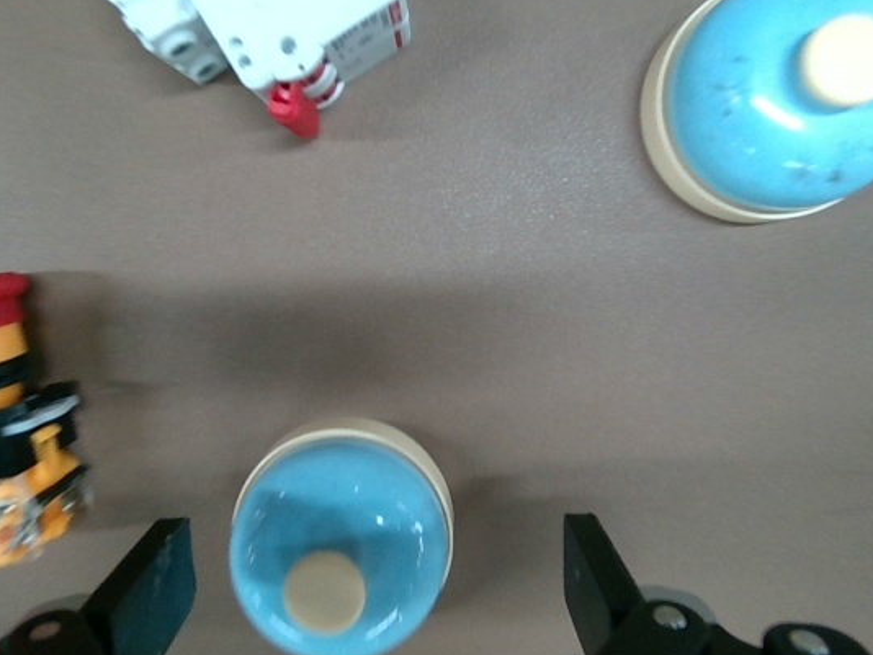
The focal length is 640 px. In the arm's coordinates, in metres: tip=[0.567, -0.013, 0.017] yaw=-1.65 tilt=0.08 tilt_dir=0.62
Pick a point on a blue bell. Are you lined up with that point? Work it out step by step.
Blue bell: at (342, 562)
Spot straight below the gripper: (377, 528)
Error right in the picture ≈ -0.008 m
Error up in the picture ≈ -0.004 m
Picture right, in the arm's axes = (cos(yaw), sin(yaw)) = (cos(-1.65), sin(-1.65)) = (-0.079, -0.997)
Picture up, in the arm's axes = (-sin(yaw), cos(yaw)) = (0.997, -0.079)
Move = error right × picture right + error up × picture up = -0.008 × (-0.079, -0.997) + (-0.004) × (0.997, -0.079) = (-0.003, 0.008) m
Goal = tip + move = (0.567, -0.013) + (-0.003, 0.008) = (0.564, -0.005) m
Length of the move = √((-0.003)² + 0.008²) = 0.009 m
Lined up (within 0.02 m)? 0.009 < 0.02, so yes
